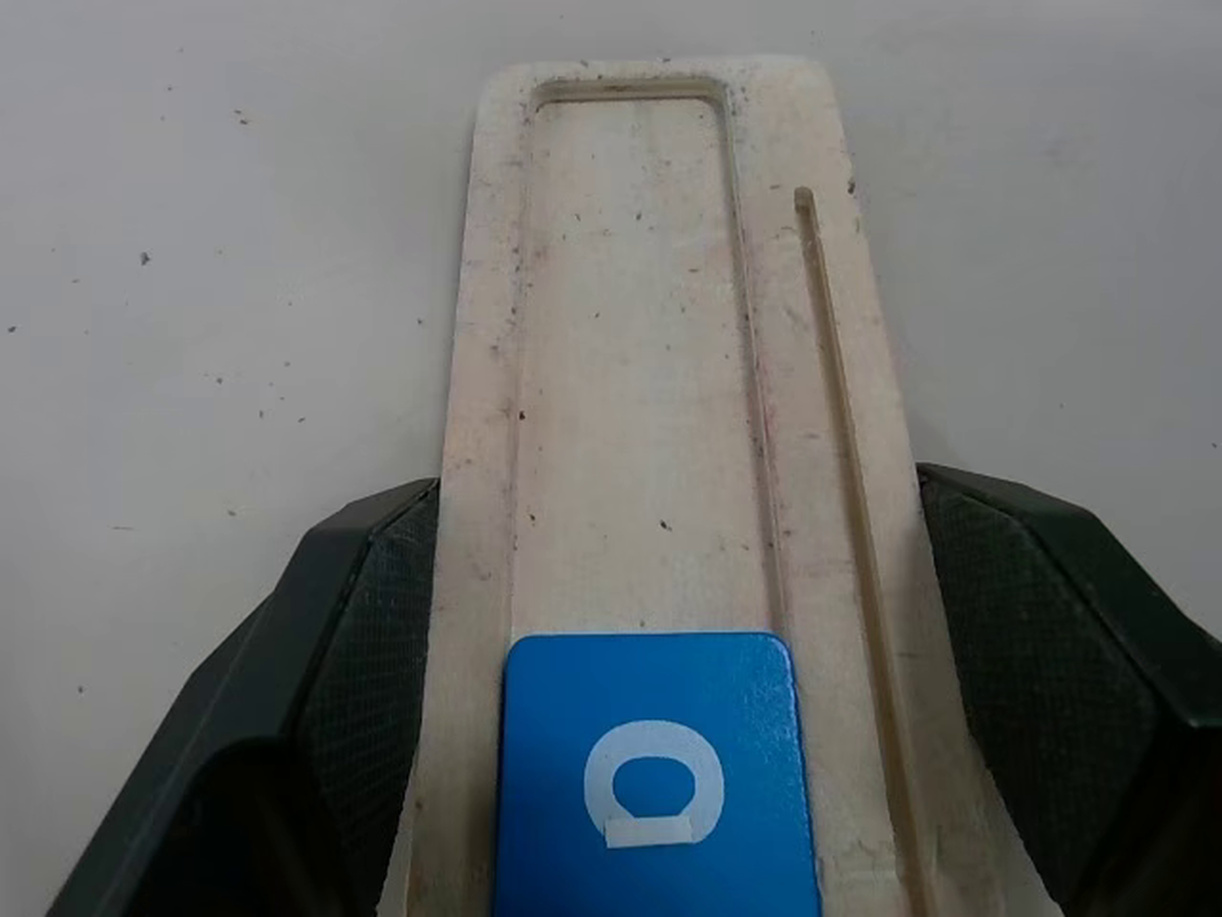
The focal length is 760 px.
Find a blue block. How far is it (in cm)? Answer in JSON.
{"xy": [653, 774], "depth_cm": 8.1}
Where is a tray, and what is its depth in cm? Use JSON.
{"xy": [642, 383], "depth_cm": 10.9}
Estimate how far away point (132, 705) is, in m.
0.089
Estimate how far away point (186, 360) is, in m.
0.110
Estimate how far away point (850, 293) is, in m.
0.110
